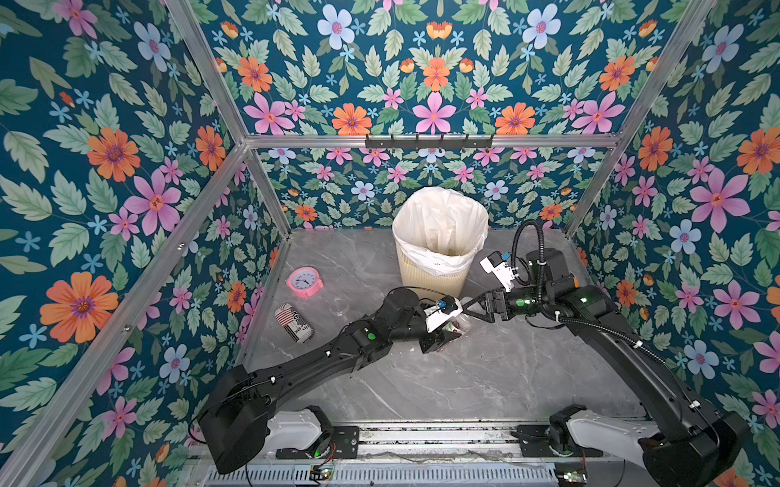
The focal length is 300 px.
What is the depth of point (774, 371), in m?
0.573
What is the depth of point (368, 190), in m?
1.114
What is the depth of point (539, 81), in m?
0.825
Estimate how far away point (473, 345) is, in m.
0.922
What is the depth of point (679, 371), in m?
0.775
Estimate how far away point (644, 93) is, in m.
0.838
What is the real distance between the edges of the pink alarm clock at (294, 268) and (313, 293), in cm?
12.0
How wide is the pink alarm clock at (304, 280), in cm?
10.4
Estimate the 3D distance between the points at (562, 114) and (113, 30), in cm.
107.3
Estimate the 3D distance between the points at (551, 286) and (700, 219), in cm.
47.7
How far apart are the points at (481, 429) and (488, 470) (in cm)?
9.0
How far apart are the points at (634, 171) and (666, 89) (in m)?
0.221
